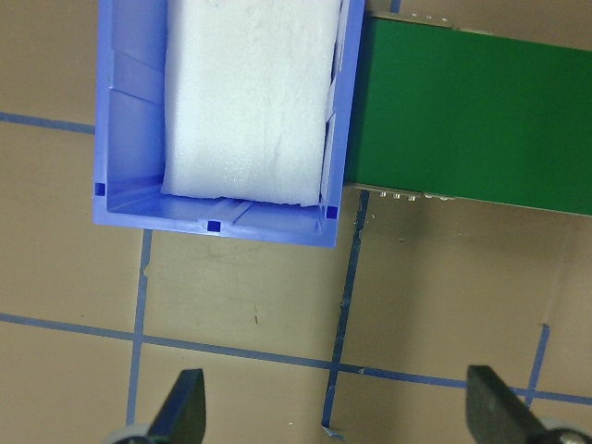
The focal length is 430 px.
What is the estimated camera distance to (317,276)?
1.634 feet

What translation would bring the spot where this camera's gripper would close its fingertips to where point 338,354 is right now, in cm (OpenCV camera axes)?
(3.5, 9.9, 35.3)

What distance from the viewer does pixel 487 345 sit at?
1.668ft

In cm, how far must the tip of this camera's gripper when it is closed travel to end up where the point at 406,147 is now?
28.8

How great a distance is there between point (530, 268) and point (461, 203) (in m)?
0.113

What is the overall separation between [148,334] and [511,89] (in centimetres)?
47.0

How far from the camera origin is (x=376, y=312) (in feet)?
1.652

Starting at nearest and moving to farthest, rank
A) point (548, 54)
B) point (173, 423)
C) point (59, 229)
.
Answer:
point (173, 423)
point (548, 54)
point (59, 229)

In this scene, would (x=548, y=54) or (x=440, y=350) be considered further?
(x=440, y=350)

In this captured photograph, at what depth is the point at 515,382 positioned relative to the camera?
0.516 m

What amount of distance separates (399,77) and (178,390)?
0.347m

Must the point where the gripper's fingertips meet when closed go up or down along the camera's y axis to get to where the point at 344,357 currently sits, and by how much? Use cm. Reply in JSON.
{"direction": "down", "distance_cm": 10.3}

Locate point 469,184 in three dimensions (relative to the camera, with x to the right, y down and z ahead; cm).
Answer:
(16.2, -3.7, 40.6)

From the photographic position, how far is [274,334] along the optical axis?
510mm

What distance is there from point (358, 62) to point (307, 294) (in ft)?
0.850

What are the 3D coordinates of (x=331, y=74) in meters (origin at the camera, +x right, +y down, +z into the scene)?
(0.033, -0.149, 0.428)

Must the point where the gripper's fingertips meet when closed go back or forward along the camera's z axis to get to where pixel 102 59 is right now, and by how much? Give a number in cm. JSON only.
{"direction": "forward", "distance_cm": 17.0}

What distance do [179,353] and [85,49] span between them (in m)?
0.360

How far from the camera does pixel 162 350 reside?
0.516m

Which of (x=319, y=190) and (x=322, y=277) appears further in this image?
(x=322, y=277)

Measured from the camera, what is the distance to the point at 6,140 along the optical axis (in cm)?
47.9

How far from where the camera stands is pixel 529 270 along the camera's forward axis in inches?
19.40

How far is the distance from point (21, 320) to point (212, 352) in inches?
9.14

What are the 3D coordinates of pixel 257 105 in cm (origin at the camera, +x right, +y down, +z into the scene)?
(-4.1, -12.0, 43.5)

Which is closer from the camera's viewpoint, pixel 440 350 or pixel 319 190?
pixel 319 190

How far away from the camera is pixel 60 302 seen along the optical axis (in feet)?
1.670

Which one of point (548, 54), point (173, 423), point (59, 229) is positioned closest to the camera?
point (173, 423)
